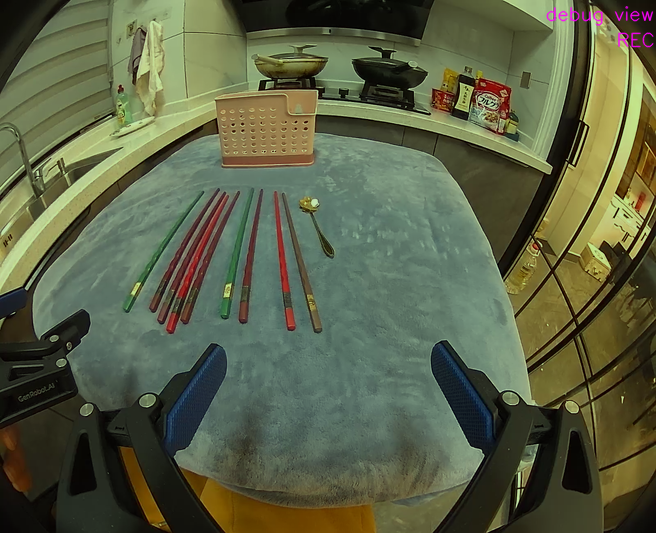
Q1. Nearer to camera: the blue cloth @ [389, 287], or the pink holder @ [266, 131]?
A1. blue cloth

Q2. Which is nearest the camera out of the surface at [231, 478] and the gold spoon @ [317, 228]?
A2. surface at [231, 478]

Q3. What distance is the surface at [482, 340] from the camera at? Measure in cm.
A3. 23

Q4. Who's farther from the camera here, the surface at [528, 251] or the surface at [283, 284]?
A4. surface at [528, 251]

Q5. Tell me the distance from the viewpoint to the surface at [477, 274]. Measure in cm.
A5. 29

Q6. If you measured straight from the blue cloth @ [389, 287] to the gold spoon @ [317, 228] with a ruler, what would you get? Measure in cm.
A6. 12

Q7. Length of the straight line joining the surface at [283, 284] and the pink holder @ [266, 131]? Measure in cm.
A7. 31

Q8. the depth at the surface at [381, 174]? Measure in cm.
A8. 45

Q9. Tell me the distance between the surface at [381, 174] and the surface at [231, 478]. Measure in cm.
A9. 50

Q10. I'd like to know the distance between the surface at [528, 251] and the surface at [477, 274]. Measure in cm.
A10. 120

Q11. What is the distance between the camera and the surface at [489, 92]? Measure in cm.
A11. 74

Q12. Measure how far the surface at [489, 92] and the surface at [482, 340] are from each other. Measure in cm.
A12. 116

